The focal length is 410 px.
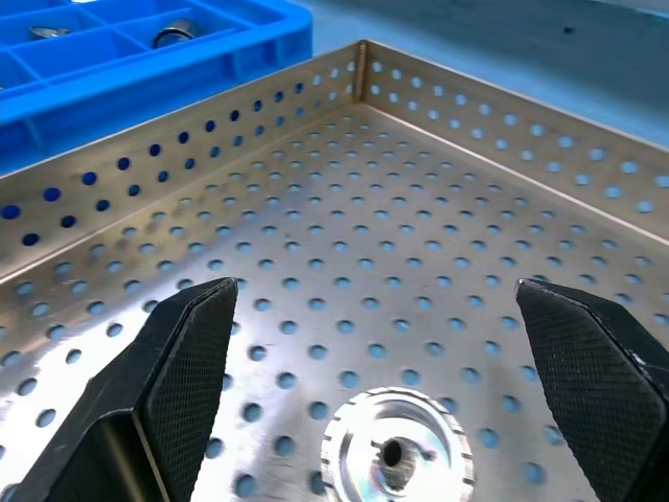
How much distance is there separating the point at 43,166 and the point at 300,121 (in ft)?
0.455

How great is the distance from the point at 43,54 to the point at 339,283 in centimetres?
21.9

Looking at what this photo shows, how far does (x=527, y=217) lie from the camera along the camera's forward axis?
20.1cm

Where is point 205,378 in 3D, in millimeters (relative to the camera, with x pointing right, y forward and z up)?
(-24, 78, -24)

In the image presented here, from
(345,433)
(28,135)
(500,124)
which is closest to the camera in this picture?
(345,433)

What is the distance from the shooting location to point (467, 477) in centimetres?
11.2

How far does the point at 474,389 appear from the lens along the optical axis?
0.138 meters

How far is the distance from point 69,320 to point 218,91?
12.5 cm

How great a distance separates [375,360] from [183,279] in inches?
3.34

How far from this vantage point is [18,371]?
0.455ft

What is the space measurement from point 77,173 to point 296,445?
0.137 meters

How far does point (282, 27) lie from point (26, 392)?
0.198 m

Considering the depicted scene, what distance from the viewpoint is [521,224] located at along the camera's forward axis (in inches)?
7.78

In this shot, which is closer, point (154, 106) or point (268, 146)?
point (154, 106)

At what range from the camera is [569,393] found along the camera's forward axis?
0.255 feet

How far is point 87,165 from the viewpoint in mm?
167

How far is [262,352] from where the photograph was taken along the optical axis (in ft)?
0.482

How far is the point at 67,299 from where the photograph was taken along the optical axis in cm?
16.0

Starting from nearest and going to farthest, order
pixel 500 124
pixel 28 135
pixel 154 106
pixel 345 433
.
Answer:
pixel 345 433
pixel 28 135
pixel 154 106
pixel 500 124

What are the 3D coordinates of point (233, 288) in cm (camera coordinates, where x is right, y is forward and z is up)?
(-2.3, 9.8, -0.8)

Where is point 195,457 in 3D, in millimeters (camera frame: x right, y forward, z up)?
(-24, 71, -36)

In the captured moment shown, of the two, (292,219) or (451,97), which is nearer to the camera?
(292,219)

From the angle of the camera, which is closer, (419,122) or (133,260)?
(133,260)
